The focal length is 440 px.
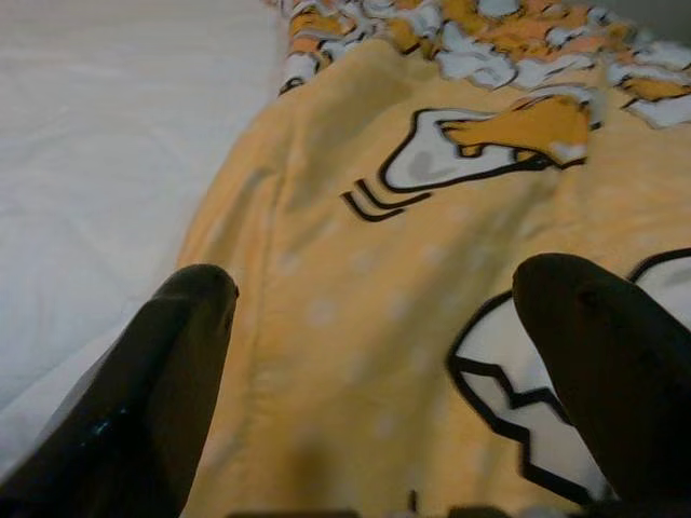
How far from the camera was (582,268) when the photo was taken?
0.086 metres

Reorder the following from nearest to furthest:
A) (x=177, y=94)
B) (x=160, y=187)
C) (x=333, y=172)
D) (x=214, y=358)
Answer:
(x=214, y=358) < (x=333, y=172) < (x=160, y=187) < (x=177, y=94)

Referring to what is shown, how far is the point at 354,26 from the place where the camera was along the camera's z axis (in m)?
0.590

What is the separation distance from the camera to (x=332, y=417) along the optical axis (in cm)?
15.8

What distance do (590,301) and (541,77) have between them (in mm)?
495

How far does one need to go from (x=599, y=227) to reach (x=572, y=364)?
20.5cm

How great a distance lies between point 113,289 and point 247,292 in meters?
0.098

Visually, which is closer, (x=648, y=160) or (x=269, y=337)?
(x=269, y=337)

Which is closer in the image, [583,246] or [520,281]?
[520,281]

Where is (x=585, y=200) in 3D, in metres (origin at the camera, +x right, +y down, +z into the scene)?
(0.150, -0.037, 0.270)

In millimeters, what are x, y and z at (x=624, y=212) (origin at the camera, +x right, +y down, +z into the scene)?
(173, -30, 266)

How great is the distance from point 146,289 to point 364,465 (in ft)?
0.469

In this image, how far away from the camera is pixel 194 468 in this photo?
0.251 ft

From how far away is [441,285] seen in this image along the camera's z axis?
195 mm

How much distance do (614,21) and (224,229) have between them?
35.53 inches

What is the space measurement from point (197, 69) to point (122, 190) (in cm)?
28.1

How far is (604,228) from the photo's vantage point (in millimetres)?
253

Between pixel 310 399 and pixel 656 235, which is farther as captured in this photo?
pixel 656 235

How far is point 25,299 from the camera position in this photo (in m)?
0.224

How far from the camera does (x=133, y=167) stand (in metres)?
0.317

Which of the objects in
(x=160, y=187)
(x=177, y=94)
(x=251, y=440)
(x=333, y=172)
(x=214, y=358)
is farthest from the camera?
(x=177, y=94)

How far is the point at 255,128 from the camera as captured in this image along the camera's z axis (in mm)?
254

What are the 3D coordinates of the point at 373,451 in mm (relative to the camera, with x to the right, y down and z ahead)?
(11, 70, 161)
